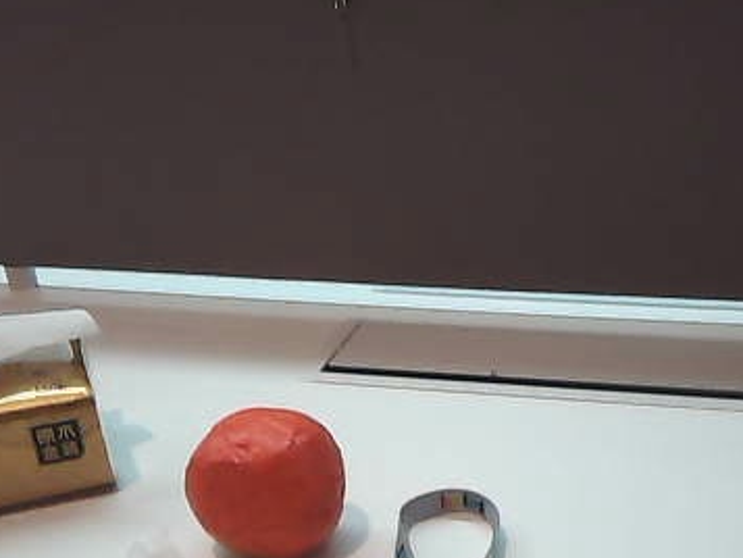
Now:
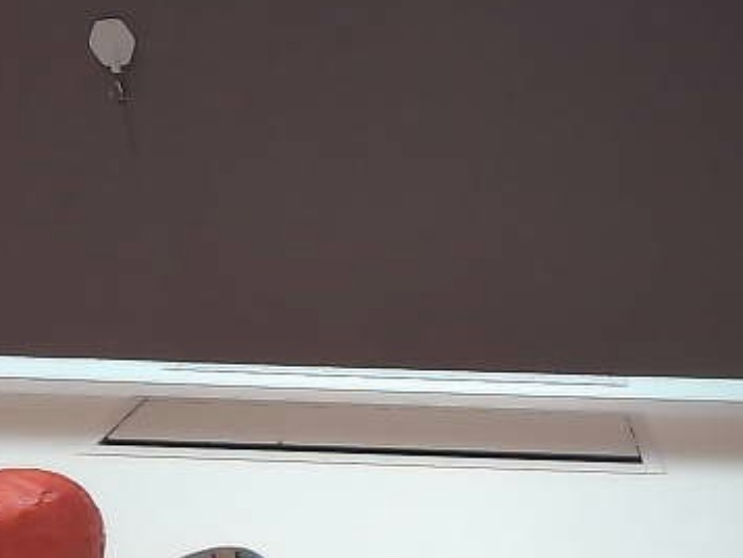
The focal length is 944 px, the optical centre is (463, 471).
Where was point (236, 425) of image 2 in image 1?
[449, 353]
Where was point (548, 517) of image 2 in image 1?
out of view
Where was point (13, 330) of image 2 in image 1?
[236, 251]
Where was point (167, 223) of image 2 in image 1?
[386, 144]
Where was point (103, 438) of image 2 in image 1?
[324, 364]
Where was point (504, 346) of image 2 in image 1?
[730, 273]
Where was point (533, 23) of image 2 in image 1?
out of view
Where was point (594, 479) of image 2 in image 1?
out of view
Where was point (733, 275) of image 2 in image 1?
out of view
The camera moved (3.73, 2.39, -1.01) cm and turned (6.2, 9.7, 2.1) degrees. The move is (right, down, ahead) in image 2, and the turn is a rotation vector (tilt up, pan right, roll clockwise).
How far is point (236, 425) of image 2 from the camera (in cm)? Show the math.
In image 1: (449, 353)
Lens distortion: small
Without the rotation = (449, 353) rotated by (-6.2, -9.7, -2.1) degrees = (285, 458)
Shift in x = 285 - 236 = 49 px
Pixels from centre = 285 - 463 = -178 px
Depth = (focal length * move right - pixels from centre * move ahead) / shift = (944 * 3.73 - (-178) * (-1.01)) / 49 = (3521.12 - 179.78) / 49 = 3341.34 / 49 = 68.2 cm
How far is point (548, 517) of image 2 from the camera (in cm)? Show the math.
In image 1: out of view, so can't triangulate
Estimated depth: about 55.8 cm
